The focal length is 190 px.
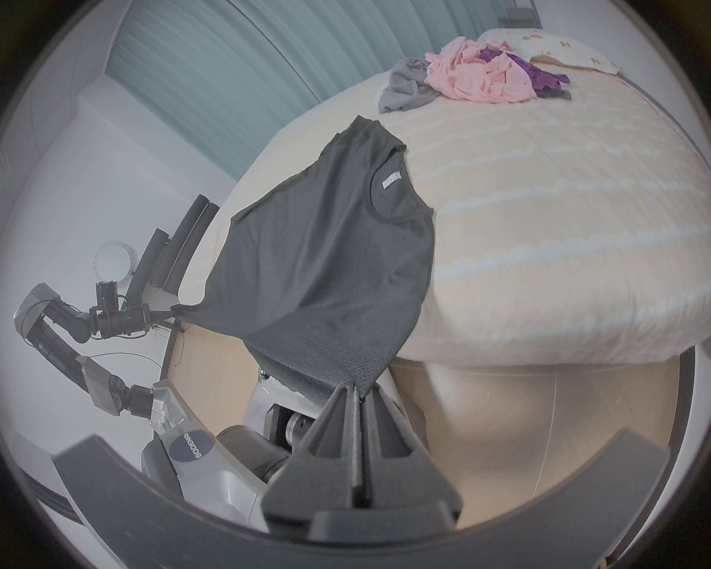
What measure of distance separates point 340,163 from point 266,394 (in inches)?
22.94

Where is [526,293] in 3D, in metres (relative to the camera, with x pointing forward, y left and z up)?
(0.132, -0.148, -0.007)

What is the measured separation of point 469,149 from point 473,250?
180mm

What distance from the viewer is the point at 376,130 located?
13.25 inches

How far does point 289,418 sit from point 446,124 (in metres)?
0.745

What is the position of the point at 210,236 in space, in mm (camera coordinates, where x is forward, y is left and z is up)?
(742, 666, 222)

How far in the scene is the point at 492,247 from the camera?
0.158m

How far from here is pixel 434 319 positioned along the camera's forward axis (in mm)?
177

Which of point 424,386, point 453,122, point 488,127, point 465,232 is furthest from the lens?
point 424,386

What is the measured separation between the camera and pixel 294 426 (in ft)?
1.327

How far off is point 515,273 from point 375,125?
42.0 cm

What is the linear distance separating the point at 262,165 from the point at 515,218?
3.522 ft

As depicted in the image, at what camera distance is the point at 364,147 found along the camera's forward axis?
13.54 inches

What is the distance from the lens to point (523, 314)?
133 millimetres

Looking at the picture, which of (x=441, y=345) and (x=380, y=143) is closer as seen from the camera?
(x=441, y=345)

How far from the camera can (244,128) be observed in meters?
1.470

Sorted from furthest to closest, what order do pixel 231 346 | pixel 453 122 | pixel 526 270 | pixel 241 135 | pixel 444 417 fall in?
pixel 241 135, pixel 231 346, pixel 444 417, pixel 453 122, pixel 526 270

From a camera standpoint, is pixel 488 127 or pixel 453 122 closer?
pixel 488 127

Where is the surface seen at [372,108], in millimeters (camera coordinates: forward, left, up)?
(459, -54, 539)

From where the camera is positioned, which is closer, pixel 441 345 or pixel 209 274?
pixel 441 345

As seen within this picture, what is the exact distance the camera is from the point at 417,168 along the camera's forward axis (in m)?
0.253

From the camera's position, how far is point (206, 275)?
0.552 m

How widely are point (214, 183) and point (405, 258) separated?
2810 mm
